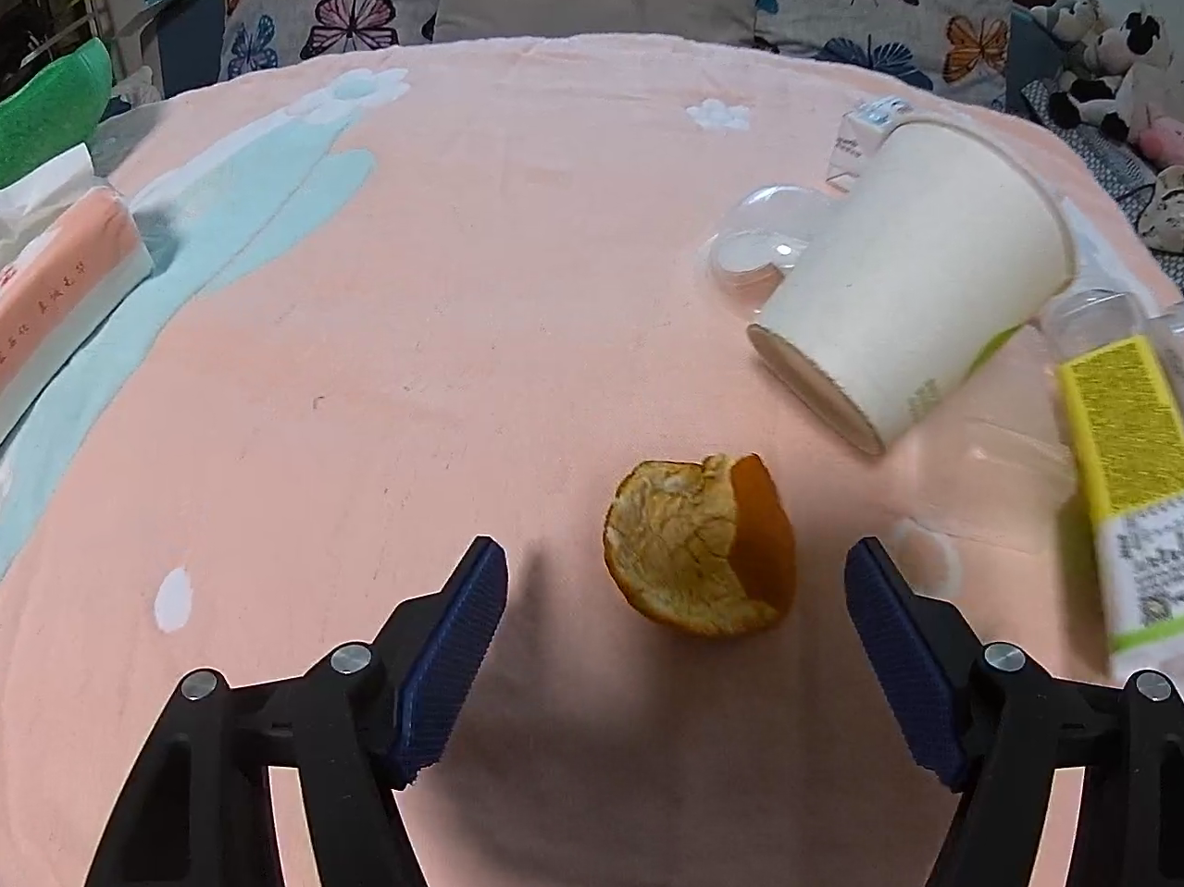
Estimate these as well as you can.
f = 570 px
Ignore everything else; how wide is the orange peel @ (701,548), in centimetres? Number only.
4.5
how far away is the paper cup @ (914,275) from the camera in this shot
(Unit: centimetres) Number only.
13.0
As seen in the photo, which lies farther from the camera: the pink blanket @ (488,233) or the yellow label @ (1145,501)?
pink blanket
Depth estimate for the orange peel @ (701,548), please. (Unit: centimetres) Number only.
12.2
